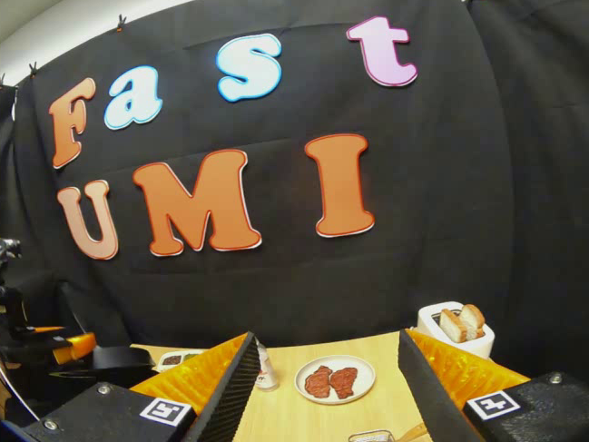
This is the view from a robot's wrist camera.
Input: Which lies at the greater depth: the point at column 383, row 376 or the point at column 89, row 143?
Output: the point at column 89, row 143
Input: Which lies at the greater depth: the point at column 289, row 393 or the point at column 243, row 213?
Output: the point at column 243, row 213
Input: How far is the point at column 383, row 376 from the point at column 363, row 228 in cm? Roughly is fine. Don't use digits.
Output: forty-seven centimetres
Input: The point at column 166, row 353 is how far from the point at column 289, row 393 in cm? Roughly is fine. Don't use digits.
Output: forty-seven centimetres
